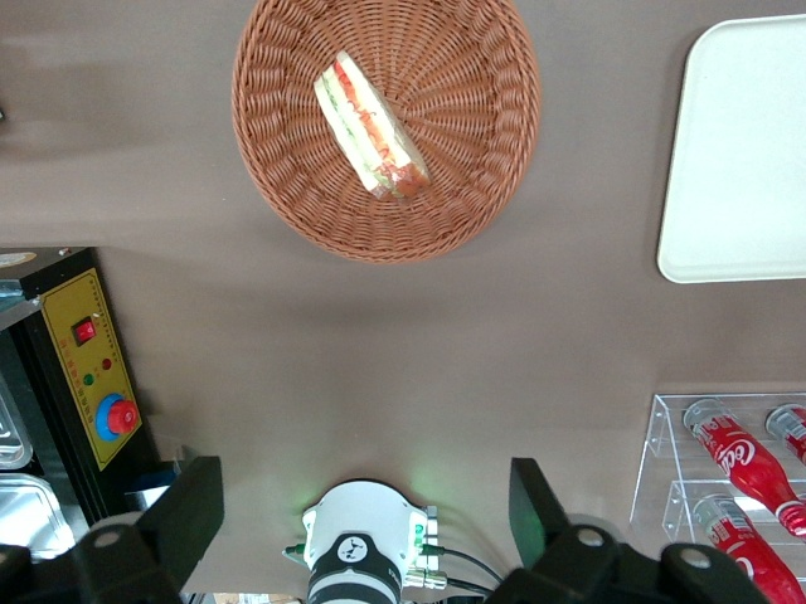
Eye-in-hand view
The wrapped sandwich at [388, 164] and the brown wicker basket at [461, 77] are 6 in apart.
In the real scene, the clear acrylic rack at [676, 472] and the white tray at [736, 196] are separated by 15 in, point to point.
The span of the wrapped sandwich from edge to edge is 2 in.
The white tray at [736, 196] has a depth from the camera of 21 in.
